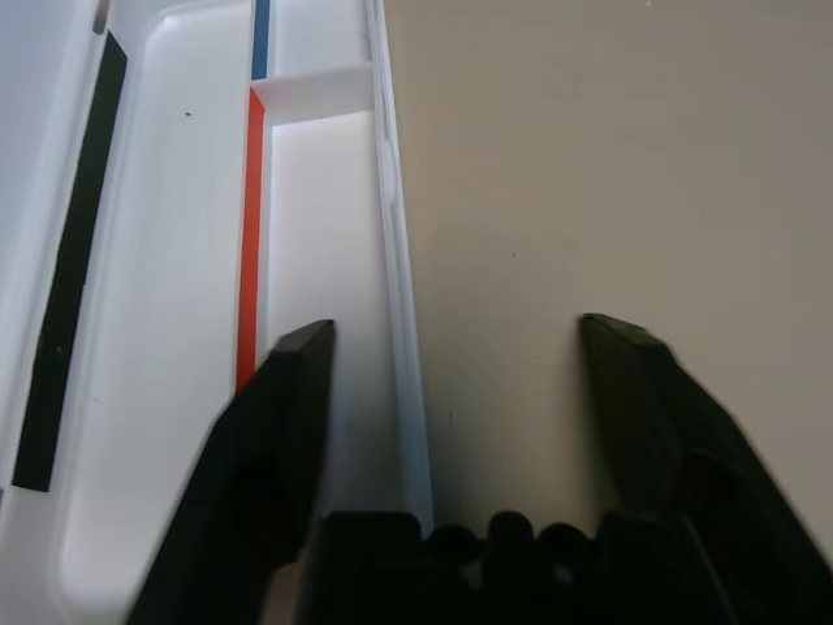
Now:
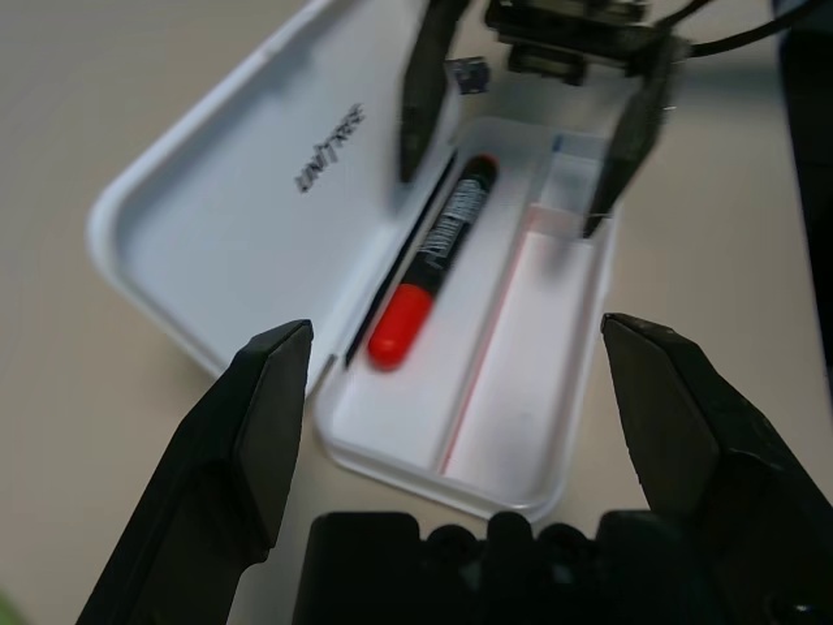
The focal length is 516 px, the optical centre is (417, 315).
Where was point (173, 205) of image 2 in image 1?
out of view
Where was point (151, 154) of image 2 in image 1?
out of view
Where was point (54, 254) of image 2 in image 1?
out of view
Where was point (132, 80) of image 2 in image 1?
out of view
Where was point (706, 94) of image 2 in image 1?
out of view
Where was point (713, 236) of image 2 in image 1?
out of view
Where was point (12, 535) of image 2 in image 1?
out of view
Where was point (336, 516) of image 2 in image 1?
on the gripper
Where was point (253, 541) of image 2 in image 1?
on the gripper
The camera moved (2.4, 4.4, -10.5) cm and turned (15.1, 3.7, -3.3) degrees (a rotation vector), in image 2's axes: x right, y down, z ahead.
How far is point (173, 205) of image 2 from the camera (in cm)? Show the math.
Same point in image 1: out of view, so can't triangulate
Depth ≈ 14.9 cm
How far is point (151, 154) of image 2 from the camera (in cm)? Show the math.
Same point in image 1: out of view, so can't triangulate
Depth ≈ 14.3 cm
